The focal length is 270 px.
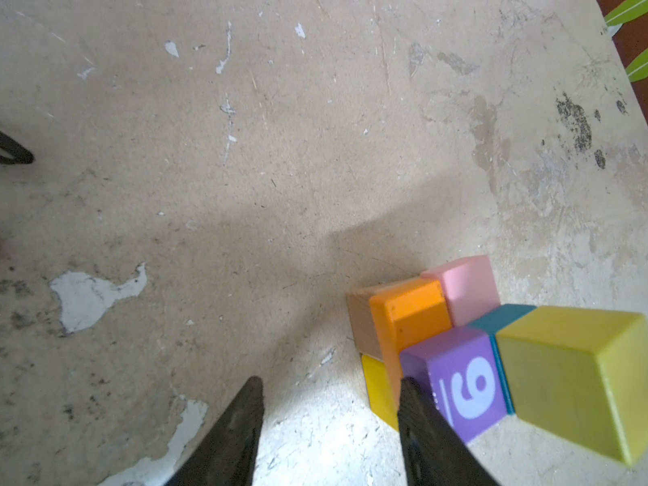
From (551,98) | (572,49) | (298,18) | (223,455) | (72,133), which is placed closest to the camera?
(223,455)

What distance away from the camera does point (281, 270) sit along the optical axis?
13.5cm

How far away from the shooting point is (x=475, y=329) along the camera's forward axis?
0.340 feet

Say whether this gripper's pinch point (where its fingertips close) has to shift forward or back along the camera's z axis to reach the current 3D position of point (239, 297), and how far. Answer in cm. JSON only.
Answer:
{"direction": "forward", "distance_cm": 3.2}

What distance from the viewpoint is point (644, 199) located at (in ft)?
0.930

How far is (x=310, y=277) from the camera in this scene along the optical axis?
14.0cm

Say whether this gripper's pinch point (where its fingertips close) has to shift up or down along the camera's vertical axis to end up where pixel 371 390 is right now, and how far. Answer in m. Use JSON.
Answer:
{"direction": "down", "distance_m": 0.019}

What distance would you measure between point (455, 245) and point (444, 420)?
0.126 meters

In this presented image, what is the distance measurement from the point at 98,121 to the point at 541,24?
1.235 feet

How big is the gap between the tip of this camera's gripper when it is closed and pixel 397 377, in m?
0.029

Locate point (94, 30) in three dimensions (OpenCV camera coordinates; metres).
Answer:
(-0.101, -0.088, 0.123)

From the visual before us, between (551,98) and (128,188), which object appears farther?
(551,98)

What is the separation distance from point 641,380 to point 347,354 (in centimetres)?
10.3

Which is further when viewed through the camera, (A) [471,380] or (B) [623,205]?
(B) [623,205]

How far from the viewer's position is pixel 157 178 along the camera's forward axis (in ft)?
0.401

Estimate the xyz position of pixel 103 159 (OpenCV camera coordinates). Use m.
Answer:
(-0.092, -0.033, 0.116)

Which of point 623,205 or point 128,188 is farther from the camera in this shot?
point 623,205

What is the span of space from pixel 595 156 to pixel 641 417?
0.289m

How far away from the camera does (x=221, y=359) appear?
0.120 meters

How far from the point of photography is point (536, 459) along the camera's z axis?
176 mm

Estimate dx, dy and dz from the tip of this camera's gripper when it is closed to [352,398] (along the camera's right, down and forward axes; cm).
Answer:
(1.3, 2.3, 4.3)

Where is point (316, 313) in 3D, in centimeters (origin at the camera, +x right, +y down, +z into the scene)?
(-0.3, 3.3, 13.8)

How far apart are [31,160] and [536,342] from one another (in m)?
0.185

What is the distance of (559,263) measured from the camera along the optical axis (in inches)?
8.43

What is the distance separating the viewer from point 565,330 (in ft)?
0.273

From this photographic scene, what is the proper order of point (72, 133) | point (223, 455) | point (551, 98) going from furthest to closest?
point (551, 98)
point (72, 133)
point (223, 455)

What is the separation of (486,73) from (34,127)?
0.283 m
